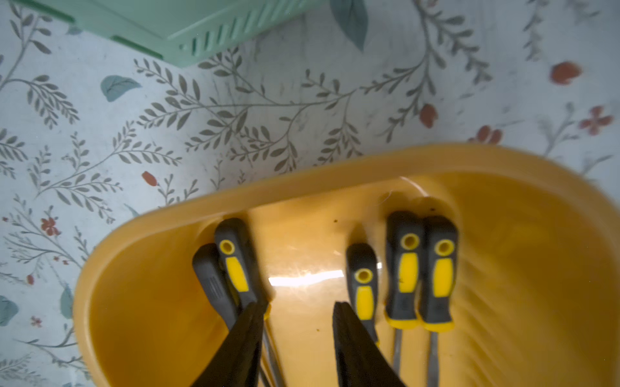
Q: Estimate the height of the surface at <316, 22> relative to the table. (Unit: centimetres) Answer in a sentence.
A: It's 0.0 cm up.
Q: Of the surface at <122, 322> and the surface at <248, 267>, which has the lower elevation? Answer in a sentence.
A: The surface at <248, 267> is lower.
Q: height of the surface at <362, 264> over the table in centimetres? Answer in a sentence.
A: Its height is 1.9 cm.
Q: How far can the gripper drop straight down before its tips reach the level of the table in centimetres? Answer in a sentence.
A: The drop is 4.0 cm.
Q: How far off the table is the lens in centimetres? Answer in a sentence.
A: It's 11.8 cm up.
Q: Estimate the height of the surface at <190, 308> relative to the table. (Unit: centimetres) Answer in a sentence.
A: Its height is 2.7 cm.
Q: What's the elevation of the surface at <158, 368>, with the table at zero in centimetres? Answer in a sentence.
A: Its height is 5.1 cm.
